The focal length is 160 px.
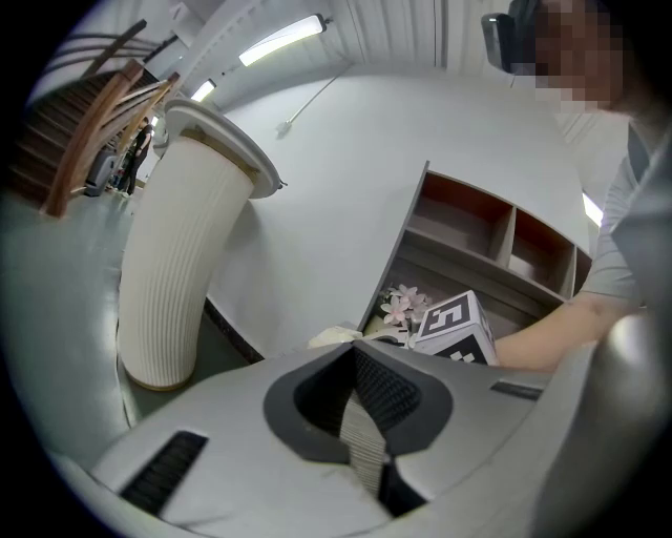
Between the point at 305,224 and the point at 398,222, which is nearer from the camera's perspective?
the point at 398,222

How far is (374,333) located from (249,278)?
63.9cm

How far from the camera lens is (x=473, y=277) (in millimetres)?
426

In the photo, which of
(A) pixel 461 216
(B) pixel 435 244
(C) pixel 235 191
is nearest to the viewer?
(C) pixel 235 191

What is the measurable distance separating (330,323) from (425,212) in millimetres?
543

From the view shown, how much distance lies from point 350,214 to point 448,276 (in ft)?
1.41

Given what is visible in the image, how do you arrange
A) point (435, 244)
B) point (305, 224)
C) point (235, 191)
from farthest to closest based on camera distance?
point (305, 224), point (435, 244), point (235, 191)

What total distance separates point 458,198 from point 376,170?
360 millimetres

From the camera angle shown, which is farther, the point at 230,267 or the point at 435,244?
the point at 230,267

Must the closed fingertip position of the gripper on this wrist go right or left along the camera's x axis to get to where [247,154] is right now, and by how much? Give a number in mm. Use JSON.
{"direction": "left", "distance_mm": 226}

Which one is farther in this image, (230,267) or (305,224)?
(230,267)

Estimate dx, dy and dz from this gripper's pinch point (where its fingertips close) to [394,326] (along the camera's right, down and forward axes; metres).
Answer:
(0.122, 0.103, 0.262)

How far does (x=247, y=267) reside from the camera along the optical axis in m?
0.73

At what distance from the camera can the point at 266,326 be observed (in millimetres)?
639

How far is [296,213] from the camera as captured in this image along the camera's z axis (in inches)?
27.87

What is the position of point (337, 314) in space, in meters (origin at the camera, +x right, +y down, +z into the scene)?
(-0.018, 0.186, 0.566)

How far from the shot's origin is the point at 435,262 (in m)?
0.47

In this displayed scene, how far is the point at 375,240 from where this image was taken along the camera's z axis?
0.58m

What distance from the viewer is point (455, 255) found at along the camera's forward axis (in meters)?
0.40

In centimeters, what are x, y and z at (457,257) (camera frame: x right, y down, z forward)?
(33.6, -1.8, 40.6)

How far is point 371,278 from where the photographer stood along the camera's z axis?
1.830 ft

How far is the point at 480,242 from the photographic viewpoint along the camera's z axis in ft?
1.50

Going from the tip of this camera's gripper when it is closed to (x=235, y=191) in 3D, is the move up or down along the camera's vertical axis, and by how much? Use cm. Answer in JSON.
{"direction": "up", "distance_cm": 23.4}

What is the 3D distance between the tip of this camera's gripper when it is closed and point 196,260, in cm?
41.4

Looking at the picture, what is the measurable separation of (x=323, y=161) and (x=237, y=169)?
21.45 inches

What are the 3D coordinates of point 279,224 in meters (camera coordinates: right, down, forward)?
(-0.303, -0.192, 0.724)

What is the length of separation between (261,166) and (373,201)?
0.43 m
